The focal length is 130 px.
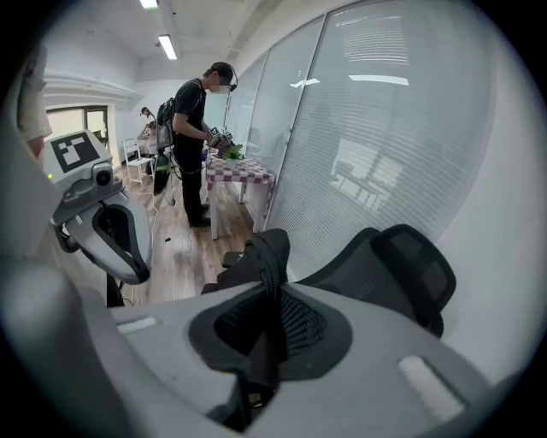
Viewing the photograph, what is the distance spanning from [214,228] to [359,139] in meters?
1.38

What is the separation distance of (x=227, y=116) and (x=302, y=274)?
4.01 m

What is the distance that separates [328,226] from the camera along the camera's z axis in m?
0.74

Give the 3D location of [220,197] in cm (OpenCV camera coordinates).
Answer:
(-89.1, -32.9, 202.6)

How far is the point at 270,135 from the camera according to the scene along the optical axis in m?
1.18

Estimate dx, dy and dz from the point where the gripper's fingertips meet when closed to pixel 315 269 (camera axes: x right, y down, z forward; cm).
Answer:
(30.2, 32.0, 74.4)

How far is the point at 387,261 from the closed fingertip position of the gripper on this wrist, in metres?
0.53

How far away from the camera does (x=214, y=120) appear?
10.197 ft

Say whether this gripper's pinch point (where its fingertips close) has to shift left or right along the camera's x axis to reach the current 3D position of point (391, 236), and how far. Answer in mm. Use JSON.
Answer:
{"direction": "right", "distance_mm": 438}

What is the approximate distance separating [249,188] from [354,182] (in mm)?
1440

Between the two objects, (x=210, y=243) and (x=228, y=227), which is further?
(x=228, y=227)

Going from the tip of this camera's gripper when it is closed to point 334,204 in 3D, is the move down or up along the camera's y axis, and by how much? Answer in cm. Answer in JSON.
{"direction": "up", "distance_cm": 12.2}

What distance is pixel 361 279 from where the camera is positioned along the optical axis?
0.44 m

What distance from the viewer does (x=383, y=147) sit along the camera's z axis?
0.43m

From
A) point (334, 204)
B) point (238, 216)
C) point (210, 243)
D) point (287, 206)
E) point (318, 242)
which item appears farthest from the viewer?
point (238, 216)

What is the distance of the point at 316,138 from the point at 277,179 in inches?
20.00

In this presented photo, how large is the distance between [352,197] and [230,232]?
1.30 meters

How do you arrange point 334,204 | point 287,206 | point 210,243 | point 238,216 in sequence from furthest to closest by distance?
point 238,216 > point 210,243 > point 287,206 > point 334,204

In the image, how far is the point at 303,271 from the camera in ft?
3.15

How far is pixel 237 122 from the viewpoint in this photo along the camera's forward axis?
2.17m

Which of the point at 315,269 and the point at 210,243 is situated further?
the point at 210,243

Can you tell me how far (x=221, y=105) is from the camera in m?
2.93

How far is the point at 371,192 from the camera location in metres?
0.51

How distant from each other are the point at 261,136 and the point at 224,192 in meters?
1.22

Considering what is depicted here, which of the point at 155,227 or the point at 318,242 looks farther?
the point at 155,227

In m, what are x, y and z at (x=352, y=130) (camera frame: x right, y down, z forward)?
(0.403, -0.445, 0.529)

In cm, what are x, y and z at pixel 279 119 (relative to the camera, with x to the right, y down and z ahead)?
(5.4, -89.5, 101.6)
